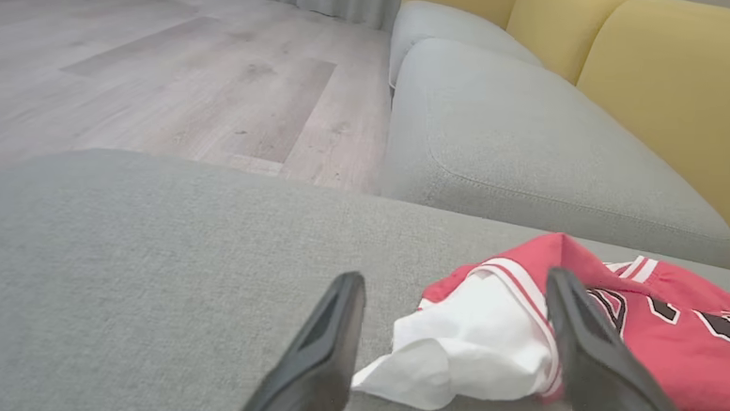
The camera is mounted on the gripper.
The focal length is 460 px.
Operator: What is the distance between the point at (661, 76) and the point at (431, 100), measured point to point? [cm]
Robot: Straight line: 64 cm.
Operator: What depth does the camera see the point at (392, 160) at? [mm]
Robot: Approximately 862 mm.
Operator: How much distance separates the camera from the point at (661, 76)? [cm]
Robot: Maybe 106 cm.
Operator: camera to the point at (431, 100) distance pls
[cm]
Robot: Somewhere near 90 cm.
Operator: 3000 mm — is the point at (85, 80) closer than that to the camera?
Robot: yes
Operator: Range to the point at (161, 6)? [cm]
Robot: That's 263 cm.
